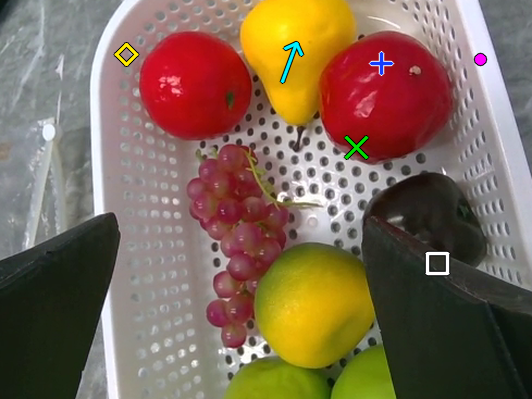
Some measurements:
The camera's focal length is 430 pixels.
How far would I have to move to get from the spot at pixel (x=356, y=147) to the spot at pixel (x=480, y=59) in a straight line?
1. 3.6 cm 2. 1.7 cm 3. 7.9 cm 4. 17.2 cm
3
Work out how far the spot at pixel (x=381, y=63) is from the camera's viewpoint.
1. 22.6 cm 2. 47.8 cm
1
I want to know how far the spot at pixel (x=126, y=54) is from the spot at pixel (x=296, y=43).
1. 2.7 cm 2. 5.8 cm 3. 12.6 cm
3
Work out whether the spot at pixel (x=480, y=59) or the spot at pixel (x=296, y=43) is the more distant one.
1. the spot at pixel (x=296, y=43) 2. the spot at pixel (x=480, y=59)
1
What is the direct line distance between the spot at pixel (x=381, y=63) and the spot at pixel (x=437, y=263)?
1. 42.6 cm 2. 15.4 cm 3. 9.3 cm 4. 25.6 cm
2
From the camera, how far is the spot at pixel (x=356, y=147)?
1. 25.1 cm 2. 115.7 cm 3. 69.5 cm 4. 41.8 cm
1
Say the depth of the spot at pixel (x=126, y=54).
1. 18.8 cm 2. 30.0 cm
2
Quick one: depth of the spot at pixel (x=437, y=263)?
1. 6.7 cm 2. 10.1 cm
2
